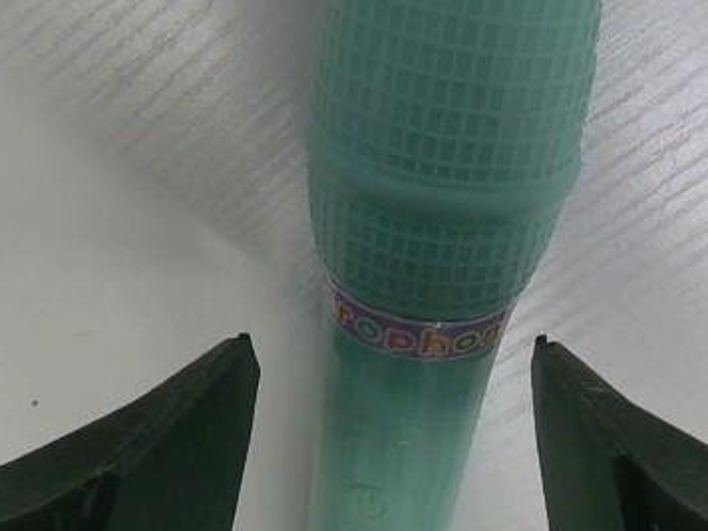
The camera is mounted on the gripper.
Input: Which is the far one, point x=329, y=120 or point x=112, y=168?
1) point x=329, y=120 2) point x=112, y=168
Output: 2)
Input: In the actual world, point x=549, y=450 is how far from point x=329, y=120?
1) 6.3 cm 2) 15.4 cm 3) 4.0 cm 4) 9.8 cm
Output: 1)
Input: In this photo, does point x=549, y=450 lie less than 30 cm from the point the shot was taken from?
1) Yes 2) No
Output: 1)
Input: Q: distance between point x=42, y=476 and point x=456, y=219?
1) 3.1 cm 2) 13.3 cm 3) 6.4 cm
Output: 3)
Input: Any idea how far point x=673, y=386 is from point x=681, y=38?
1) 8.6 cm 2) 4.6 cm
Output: 1)
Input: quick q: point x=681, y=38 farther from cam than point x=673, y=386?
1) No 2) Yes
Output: 1)
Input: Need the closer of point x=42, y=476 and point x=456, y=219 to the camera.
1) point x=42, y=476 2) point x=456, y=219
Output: 1)
